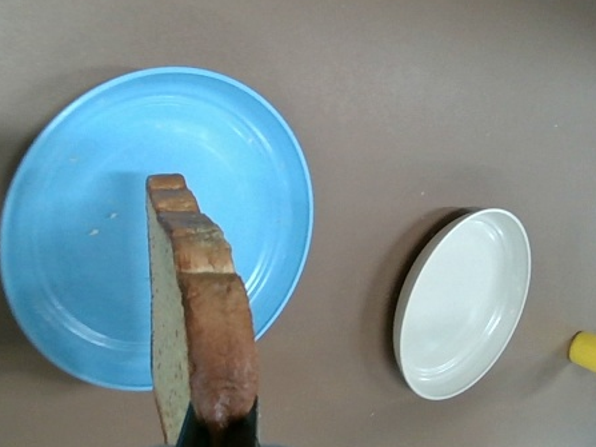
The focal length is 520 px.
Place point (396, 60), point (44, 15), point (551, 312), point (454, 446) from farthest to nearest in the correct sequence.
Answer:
1. point (551, 312)
2. point (454, 446)
3. point (396, 60)
4. point (44, 15)

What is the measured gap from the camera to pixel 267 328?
367 millimetres

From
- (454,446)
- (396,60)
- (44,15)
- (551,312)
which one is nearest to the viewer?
(44,15)

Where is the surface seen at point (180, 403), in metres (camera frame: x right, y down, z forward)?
(-0.034, 0.053, 0.148)

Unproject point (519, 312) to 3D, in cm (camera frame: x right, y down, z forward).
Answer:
(24.3, 9.9, 58.9)

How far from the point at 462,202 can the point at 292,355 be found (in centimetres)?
22.8

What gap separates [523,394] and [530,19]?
47.7 cm

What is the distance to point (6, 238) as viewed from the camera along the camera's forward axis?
0.252 meters

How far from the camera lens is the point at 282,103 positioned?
36.2 cm

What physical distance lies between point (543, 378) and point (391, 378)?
0.333 meters

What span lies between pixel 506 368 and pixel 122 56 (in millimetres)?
592

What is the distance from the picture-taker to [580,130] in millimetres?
625

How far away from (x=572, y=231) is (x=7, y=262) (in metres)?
0.651

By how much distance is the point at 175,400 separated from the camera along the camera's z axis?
0.514 feet

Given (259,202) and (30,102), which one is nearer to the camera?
(30,102)

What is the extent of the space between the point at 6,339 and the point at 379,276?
30.7 centimetres

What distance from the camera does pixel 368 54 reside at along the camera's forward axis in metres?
0.400

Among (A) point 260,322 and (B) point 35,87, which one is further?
(A) point 260,322

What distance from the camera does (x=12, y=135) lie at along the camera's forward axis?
263mm

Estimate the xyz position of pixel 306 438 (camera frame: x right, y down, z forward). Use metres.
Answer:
(0.007, 0.195, 0.467)

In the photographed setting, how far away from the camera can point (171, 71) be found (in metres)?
0.280

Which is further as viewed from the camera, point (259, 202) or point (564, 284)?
point (564, 284)

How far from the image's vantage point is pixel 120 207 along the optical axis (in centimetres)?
30.0
